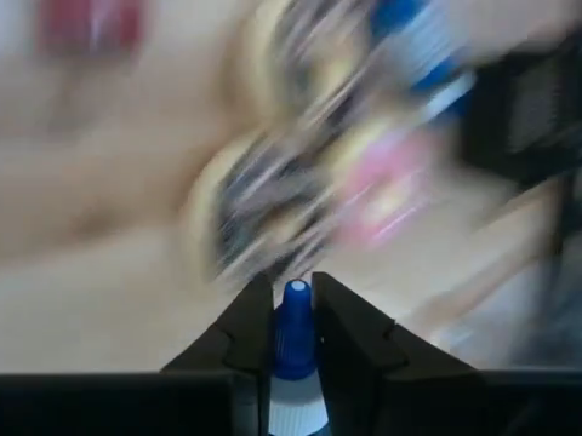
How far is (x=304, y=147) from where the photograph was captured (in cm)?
20.2

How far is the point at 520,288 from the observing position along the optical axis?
52.7 centimetres

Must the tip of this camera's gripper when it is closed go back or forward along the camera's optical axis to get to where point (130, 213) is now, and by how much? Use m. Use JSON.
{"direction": "forward", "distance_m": 0.064}

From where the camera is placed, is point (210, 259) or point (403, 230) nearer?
point (210, 259)

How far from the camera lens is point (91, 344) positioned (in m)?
0.174

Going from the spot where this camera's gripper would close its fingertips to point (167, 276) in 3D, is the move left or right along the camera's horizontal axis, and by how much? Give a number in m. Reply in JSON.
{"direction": "left", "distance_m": 0.063}

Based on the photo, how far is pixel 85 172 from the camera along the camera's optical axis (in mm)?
158

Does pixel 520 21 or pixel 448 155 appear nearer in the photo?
pixel 448 155

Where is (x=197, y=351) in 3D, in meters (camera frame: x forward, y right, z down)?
(0.063, -0.015, 0.022)

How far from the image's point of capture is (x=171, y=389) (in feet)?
0.111

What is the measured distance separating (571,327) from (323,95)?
0.583 metres

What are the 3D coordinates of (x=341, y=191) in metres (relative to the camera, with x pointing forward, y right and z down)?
(0.224, 0.028, -0.015)

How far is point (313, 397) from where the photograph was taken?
9.6 centimetres

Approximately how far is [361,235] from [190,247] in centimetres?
11.0

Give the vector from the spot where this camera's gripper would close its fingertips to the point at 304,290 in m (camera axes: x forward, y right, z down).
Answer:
(-0.016, 0.002, -0.003)

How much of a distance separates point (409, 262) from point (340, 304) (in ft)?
0.891

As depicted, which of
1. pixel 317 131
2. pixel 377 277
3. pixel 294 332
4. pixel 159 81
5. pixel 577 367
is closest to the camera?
pixel 294 332

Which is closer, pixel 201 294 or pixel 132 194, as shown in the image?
pixel 132 194

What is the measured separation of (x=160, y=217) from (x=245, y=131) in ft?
0.208

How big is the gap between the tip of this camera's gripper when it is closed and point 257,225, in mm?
84

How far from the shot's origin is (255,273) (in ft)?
0.631

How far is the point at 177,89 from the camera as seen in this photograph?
0.177m

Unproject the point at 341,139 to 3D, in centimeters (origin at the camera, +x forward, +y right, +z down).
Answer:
(22.1, 2.7, -4.3)

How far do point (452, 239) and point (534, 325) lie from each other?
0.308m

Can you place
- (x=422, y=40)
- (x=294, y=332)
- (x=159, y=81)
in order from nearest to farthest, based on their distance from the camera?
(x=294, y=332)
(x=159, y=81)
(x=422, y=40)

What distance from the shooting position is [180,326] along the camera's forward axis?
0.668 feet

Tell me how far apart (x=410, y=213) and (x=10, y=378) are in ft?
1.047
